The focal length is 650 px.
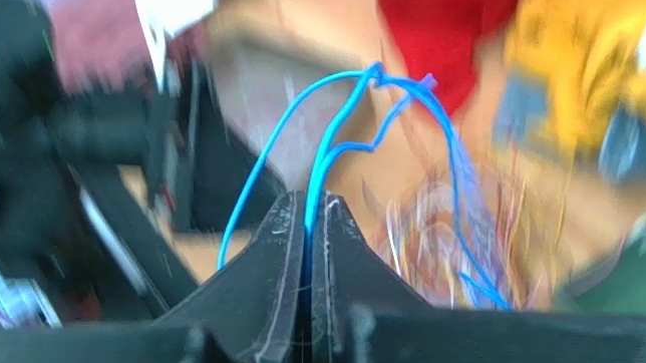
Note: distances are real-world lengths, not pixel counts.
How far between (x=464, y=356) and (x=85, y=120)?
38.5 cm

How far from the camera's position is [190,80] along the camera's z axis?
0.37 meters

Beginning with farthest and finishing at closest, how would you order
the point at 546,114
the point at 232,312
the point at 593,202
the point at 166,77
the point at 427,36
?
the point at 427,36
the point at 546,114
the point at 593,202
the point at 166,77
the point at 232,312

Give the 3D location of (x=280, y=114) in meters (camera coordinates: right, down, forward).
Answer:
(-0.044, -0.070, 0.674)

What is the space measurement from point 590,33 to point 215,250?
1.254 feet

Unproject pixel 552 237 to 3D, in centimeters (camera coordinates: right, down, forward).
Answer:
(19.2, 4.6, 55.2)

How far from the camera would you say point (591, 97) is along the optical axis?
505 millimetres

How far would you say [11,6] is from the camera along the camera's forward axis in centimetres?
32.3

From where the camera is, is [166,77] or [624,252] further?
[624,252]

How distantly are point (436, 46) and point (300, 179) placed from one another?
0.19 meters

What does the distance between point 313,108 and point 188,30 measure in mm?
288

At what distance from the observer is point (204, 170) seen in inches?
14.79

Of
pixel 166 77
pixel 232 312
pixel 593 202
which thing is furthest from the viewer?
pixel 593 202

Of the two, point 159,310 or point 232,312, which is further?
point 159,310

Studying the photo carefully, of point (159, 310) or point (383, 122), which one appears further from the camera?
point (383, 122)

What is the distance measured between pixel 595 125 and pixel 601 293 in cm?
13.3

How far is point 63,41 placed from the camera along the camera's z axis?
2.277 ft

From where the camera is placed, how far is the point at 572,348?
0.112 feet

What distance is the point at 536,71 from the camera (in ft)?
1.96

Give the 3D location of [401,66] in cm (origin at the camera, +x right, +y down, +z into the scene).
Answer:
(8.3, -12.1, 67.6)

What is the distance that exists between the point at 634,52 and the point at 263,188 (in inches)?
11.45

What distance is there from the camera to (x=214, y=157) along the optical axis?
0.38 m

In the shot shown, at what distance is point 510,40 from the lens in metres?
0.63
